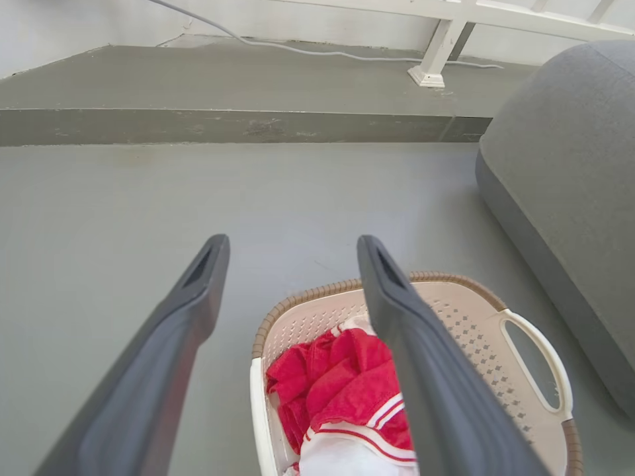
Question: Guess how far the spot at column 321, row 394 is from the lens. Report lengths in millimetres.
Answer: Approximately 359 millimetres

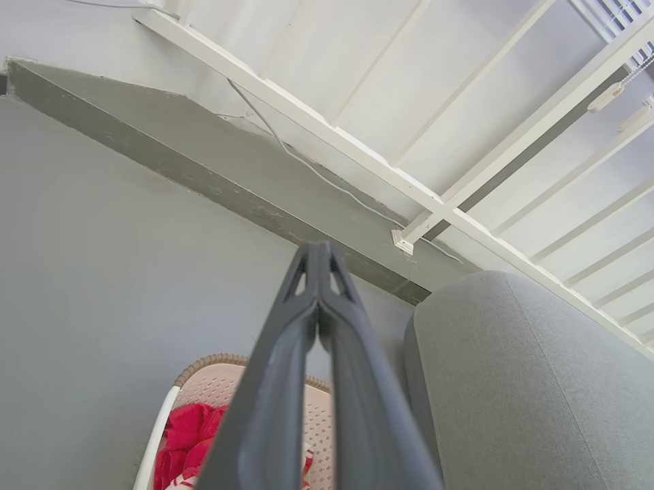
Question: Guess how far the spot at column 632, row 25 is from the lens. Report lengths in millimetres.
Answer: Approximately 668 millimetres

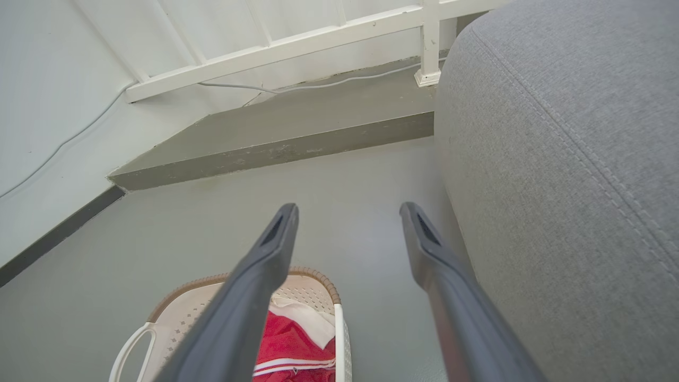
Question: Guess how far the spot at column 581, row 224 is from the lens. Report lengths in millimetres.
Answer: Approximately 149 millimetres

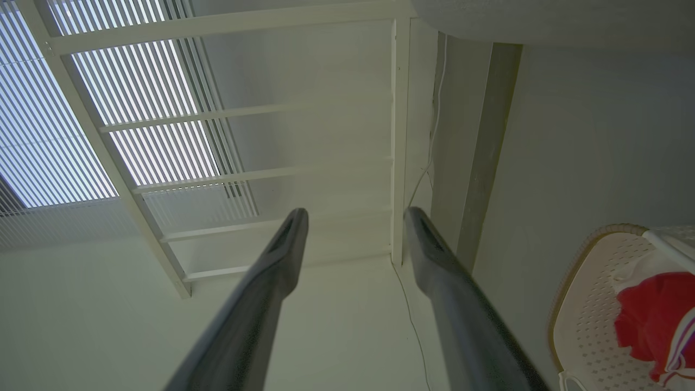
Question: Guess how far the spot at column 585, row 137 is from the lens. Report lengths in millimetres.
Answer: Approximately 455 millimetres

